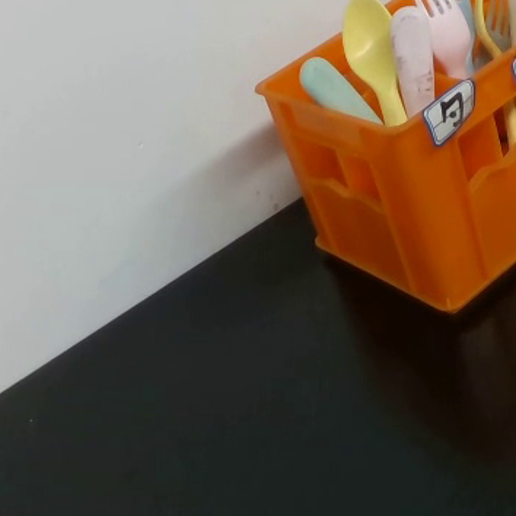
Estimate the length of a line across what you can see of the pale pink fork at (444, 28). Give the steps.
True size ≈ 2.2 cm
Edge pixels: (431, 33), (465, 21)
Size in the image = √((465 − 431)² + (33 − 21)²) = 36 px
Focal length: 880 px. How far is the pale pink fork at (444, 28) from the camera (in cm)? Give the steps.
Depth = focal length × true size ÷ size in the image = 880 × 2.2 ÷ 36 = 53.8 cm
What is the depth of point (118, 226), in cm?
62.5
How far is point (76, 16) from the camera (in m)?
0.567
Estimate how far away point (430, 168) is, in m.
0.475
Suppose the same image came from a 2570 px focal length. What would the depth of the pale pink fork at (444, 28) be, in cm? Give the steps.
Depth = focal length × true size ÷ size in the image = 2570 × 2.2 ÷ 36 = 157.1 cm
